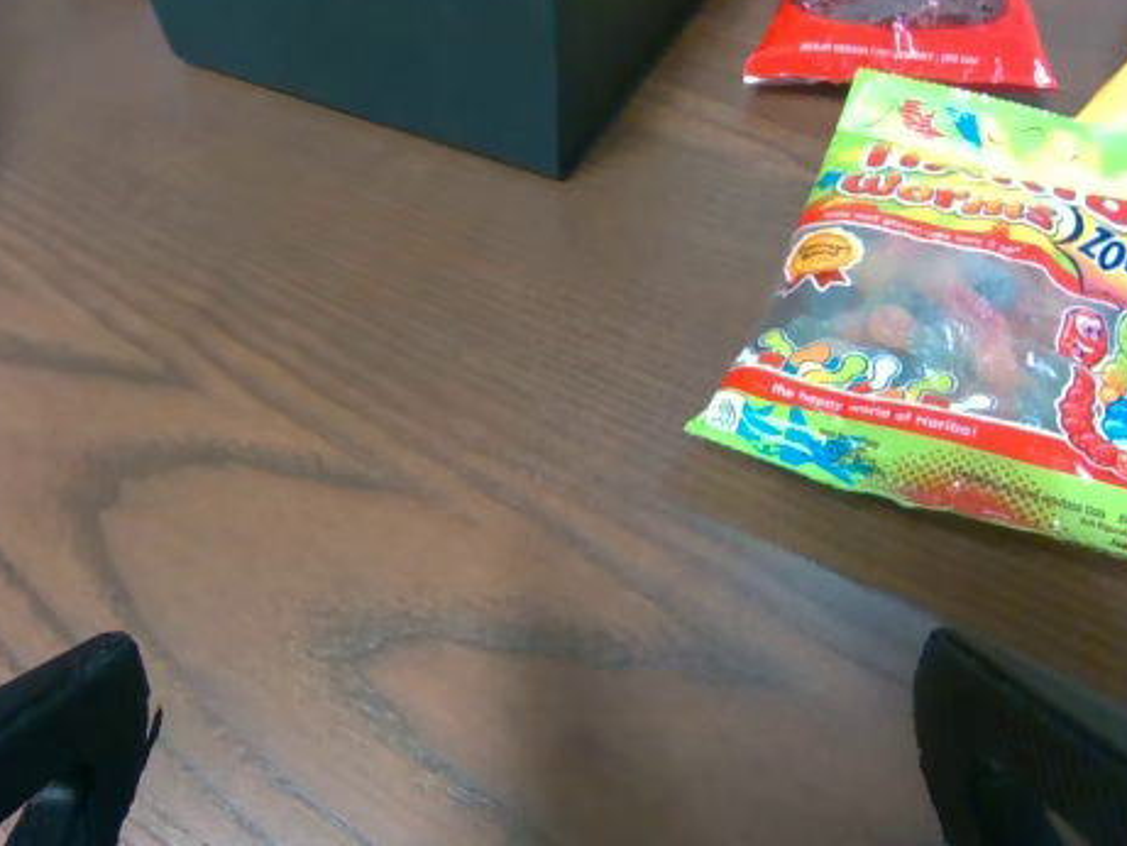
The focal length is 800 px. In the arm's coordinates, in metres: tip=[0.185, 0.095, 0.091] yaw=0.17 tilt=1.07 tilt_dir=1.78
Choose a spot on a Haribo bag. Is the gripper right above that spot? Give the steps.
Haribo bag: pixel (935, 23)
Spot straight below the gripper: (551, 830)
Offset right in the image ≈ 0.152 m
Offset up in the image ≈ 0.269 m
Image right, in the arm's axes = (cos(yaw), sin(yaw)) = (cos(0.17), sin(0.17)) = (0.986, 0.169)
Image up, in the arm's axes = (-sin(yaw), cos(yaw)) = (-0.169, 0.986)
Move = offset right · image right + offset up · image up = 0.152 · (0.986, 0.169) + 0.269 · (-0.169, 0.986) = (0.104, 0.291) m
New position = tip + move = (0.185, 0.095) + (0.104, 0.291) = (0.289, 0.386) m
Distance to move = √(0.104² + 0.291²) = 0.309 m
Lined up (within 0.02 m)? 0.309 ≥ 0.02, so no
